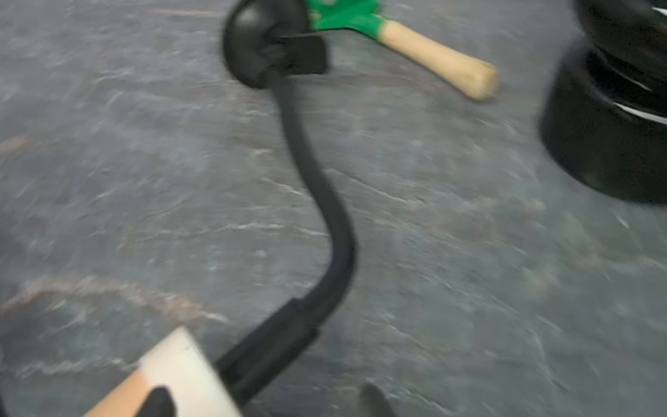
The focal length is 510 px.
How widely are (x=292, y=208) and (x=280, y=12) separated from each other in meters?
0.113

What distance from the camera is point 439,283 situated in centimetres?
25.0

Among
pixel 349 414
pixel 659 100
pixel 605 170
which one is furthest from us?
pixel 605 170

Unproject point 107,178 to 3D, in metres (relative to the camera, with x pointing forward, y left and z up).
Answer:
(0.278, 0.131, 0.016)

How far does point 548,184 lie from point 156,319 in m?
0.211

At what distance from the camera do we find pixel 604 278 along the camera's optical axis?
257 mm

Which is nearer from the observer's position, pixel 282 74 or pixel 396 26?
pixel 282 74

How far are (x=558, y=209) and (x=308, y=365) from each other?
15.0 cm

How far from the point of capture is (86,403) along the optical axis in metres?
0.205

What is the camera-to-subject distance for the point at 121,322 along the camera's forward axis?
0.743ft

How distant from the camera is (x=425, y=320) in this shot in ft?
0.780

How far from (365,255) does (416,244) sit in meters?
0.026

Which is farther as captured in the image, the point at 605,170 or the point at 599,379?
the point at 605,170

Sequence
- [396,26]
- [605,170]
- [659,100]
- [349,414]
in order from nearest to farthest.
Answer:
[349,414] < [659,100] < [605,170] < [396,26]

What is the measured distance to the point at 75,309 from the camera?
0.748 ft

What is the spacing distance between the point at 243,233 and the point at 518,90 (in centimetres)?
20.2

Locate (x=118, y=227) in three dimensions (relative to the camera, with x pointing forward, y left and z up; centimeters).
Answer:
(25.8, 11.3, -0.9)

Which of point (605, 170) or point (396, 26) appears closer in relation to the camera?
point (605, 170)

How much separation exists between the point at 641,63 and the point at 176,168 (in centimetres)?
23.3

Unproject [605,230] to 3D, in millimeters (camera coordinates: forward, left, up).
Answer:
(274, -129, -8)

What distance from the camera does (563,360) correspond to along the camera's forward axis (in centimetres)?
23.1

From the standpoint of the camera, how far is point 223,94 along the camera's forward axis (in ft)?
1.081

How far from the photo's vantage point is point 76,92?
1.069ft
